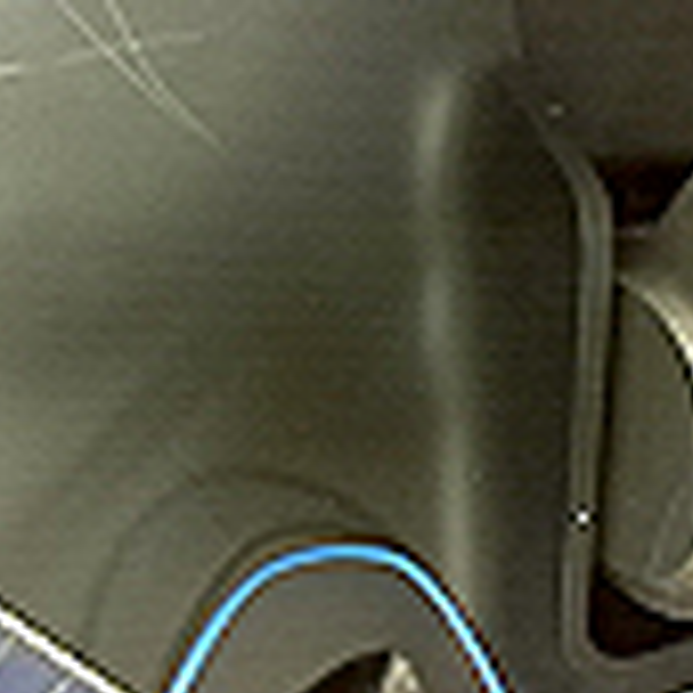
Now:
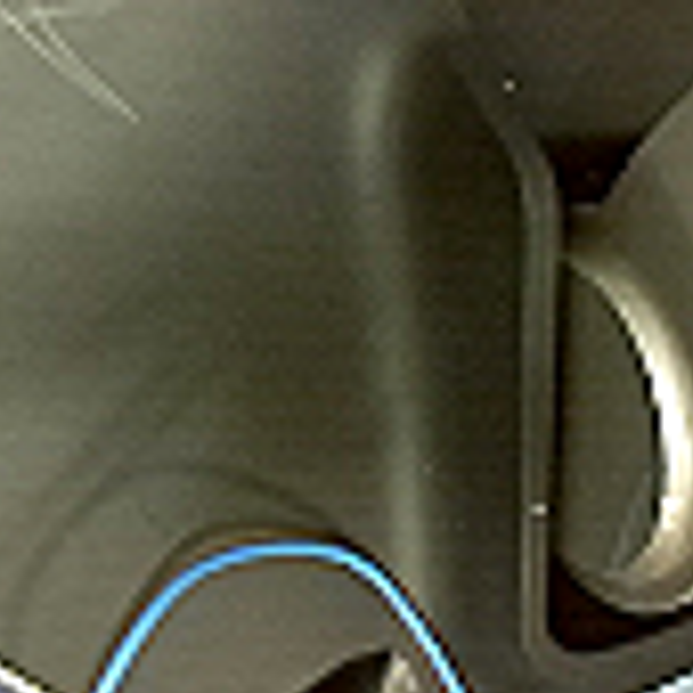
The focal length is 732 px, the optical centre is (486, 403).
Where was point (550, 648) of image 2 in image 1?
[590, 652]
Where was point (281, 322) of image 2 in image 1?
[341, 333]
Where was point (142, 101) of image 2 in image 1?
[220, 124]
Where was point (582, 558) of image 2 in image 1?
[626, 566]
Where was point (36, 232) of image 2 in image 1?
[120, 247]
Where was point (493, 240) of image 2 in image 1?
[547, 256]
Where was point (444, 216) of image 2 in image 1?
[499, 233]
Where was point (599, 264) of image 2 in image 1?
[649, 281]
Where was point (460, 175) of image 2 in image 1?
[516, 194]
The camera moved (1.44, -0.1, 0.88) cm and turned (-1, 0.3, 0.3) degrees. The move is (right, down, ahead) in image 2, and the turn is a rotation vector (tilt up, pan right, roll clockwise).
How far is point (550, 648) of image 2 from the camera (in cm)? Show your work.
Match in image 1: (590, 652)
Lens distortion: small
With the camera's turn undone = (590, 652) rotated by (1, -0.3, -0.3) degrees = (587, 637)
Shift in x = 587 − 550 = 37 px
Pixels from centre = 587 − 486 = 101 px
Depth = (focal length × move right − pixels from centre × move ahead) ÷ shift = (732 × 1.44 − 101 × 0.88) ÷ 37 = (1054.08 − 88.88) ÷ 37 = 965.2 ÷ 37 = 26.1 cm
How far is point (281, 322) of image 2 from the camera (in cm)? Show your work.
Match in image 1: (341, 333)
Lens distortion: small
With the camera's turn undone = (341, 333) rotated by (1, -0.3, -0.3) degrees = (336, 321)
Shift in x = 336 − 281 = 55 px
Pixels from centre = 336 − 486 = -150 px
Depth = (focal length × move right − pixels from centre × move ahead) ÷ shift = (732 × 1.44 − (-150) × 0.88) ÷ 55 = (1054.08 − (-132)) ÷ 55 = 1186.08 ÷ 55 = 21.6 cm
